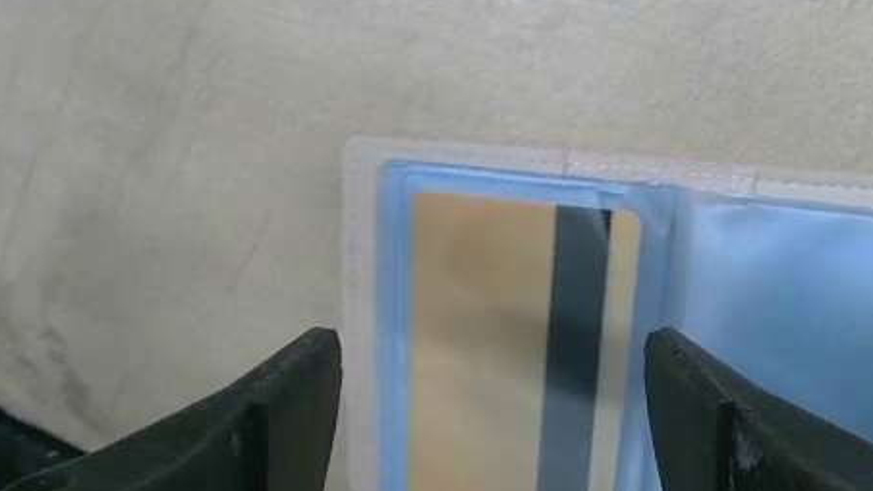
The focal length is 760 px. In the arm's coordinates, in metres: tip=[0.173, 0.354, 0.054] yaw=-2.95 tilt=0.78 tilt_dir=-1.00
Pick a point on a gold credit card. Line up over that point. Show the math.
Gold credit card: at (520, 283)
Where the gripper would land: (551, 300)
Gap right in the picture ≈ -0.007 m
Gap up in the picture ≈ 0.003 m
Picture right, in the arm's axes = (cos(yaw), sin(yaw)) = (cos(-2.95), sin(-2.95)) = (-0.982, -0.190)
Picture up, in the arm's axes = (-sin(yaw), cos(yaw)) = (0.190, -0.982)
Move = gap right × picture right + gap up × picture up = -0.007 × (-0.982, -0.190) + 0.003 × (0.190, -0.982) = (0.007, -0.002) m
Goal = tip + move = (0.173, 0.354) + (0.007, -0.002) = (0.180, 0.352) m
Length of the move = √(0.007² + (-0.002)²) = 0.007 m
Already lined up (within 0.02 m)? 0.007 < 0.02, so yes
